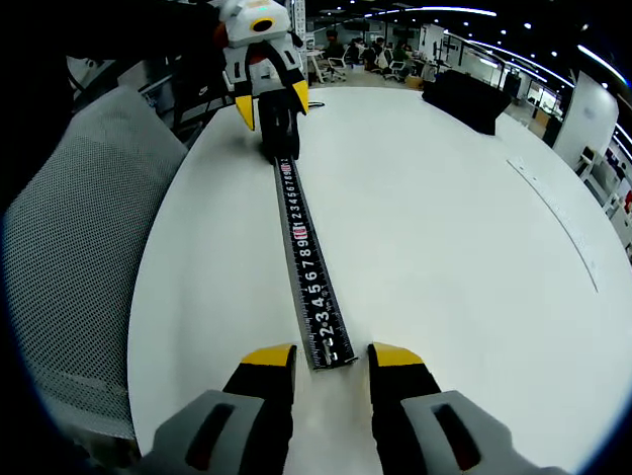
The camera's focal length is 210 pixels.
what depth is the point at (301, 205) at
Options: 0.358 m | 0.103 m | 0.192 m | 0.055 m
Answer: 0.192 m
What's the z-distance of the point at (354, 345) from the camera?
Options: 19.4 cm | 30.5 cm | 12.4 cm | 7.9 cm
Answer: 12.4 cm
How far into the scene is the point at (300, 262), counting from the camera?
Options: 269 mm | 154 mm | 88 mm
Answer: 154 mm
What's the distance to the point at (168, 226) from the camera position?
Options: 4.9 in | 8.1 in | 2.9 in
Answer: 8.1 in
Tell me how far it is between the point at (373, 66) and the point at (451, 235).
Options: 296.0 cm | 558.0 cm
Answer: 558.0 cm
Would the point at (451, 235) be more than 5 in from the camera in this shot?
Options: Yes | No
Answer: Yes
